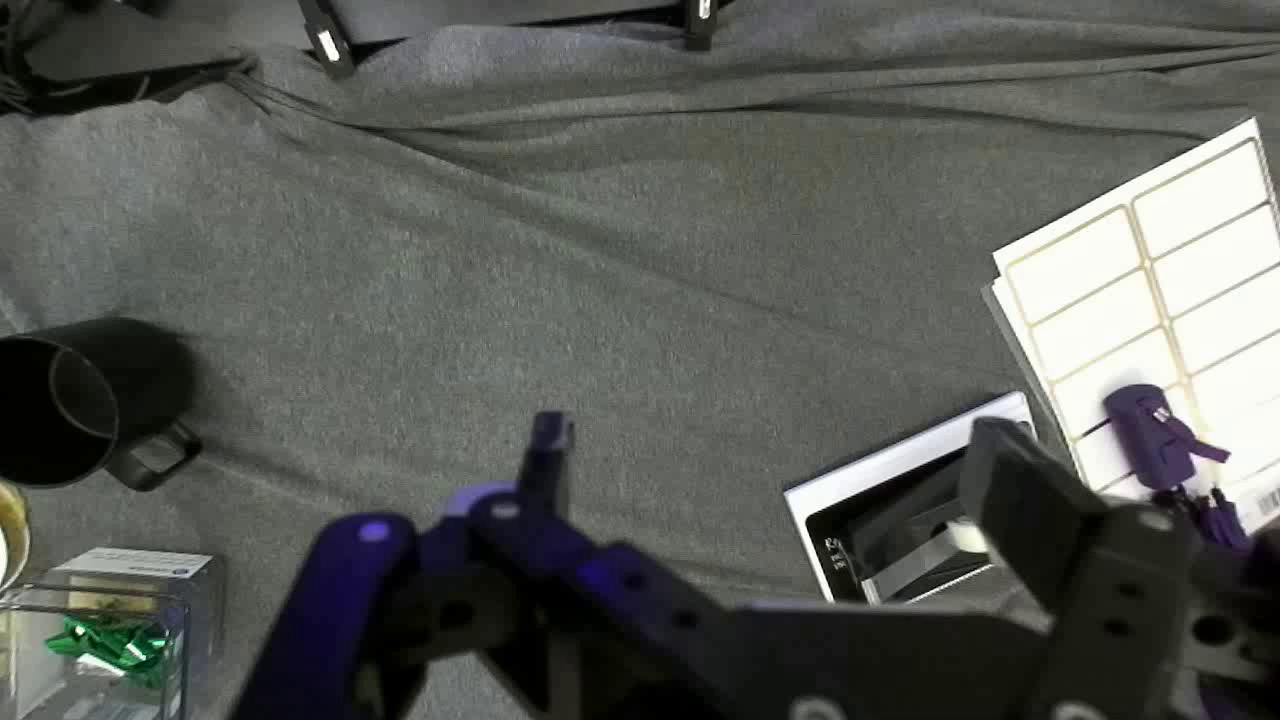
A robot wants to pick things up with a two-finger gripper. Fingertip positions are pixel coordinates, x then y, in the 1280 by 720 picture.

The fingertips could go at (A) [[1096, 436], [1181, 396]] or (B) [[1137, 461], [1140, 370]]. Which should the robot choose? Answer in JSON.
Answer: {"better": "A", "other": "finger_hits_object"}

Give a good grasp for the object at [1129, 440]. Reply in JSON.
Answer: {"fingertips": [[1108, 444], [1212, 436]]}

